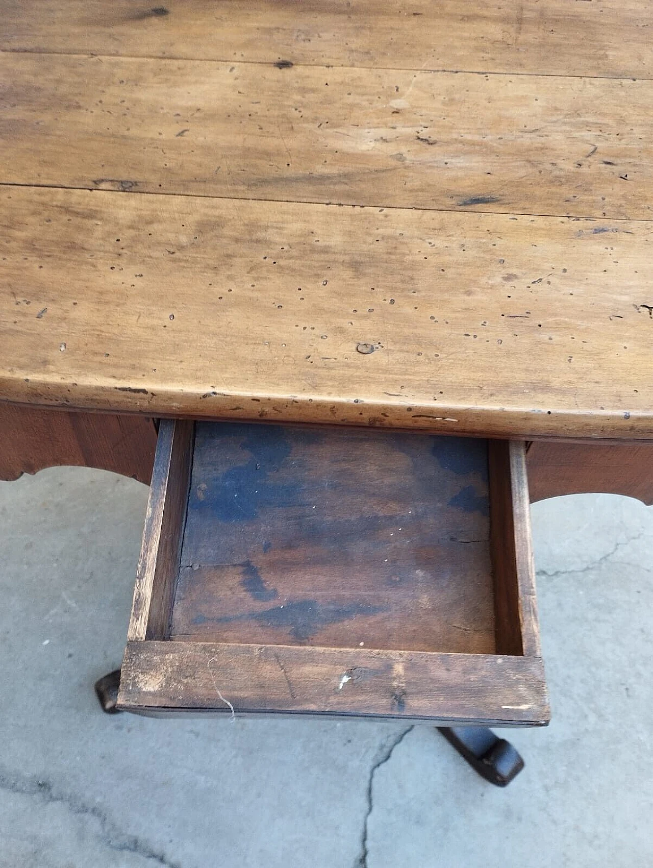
The direct distance between the point at [408, 501] and the open drawer near [337, 577] works out to 107 mm.
Looking through the camera, the wooden plank near [333, 683] is about 878 mm away.
Comparing the open drawer near [337, 577] with the curved table foot near [485, 752], the nearer to the camera is the open drawer.
Measured in 3D, the distance from the wooden plank near [333, 683] to the curved table foot near [485, 752] is 570 mm.
